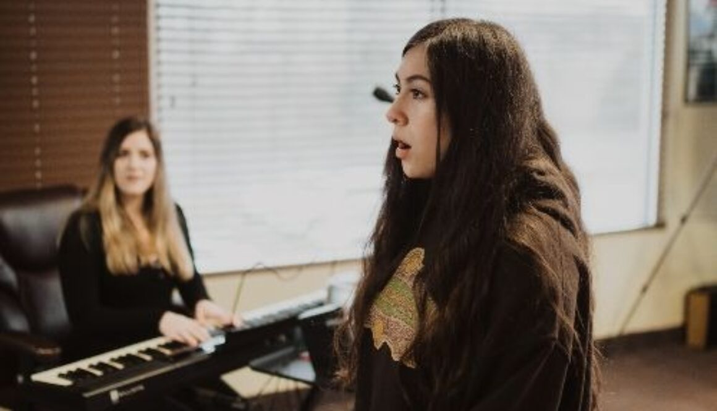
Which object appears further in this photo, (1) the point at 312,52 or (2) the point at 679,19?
(2) the point at 679,19

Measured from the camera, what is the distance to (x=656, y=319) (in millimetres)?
4629

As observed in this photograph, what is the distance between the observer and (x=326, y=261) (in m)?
3.76

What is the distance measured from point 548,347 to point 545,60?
3.25m

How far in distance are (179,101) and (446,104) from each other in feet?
7.62

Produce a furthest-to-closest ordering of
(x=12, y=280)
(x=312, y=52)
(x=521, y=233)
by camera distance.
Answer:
(x=312, y=52), (x=12, y=280), (x=521, y=233)

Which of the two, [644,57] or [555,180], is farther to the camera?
[644,57]

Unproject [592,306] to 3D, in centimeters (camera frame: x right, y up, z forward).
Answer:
(34, -14, 131)

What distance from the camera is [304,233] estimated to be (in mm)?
3752

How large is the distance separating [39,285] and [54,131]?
602 mm

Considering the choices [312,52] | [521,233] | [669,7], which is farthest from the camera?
[669,7]

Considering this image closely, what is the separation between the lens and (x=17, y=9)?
3.06 meters

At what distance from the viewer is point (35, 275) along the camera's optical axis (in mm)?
2861

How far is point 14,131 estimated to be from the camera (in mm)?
3113

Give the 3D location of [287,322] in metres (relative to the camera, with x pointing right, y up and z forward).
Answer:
(-0.20, -0.33, 2.59)

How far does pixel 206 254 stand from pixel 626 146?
7.21 feet

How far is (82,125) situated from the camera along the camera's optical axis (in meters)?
3.21

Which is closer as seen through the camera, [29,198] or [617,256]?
[29,198]

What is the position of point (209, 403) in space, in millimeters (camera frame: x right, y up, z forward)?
(-448, -598, 2760)

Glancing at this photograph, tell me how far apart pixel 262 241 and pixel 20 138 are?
1.01 meters

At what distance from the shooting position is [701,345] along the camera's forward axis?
459 centimetres

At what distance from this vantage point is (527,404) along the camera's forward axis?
1.17 metres

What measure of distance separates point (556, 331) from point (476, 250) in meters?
0.15
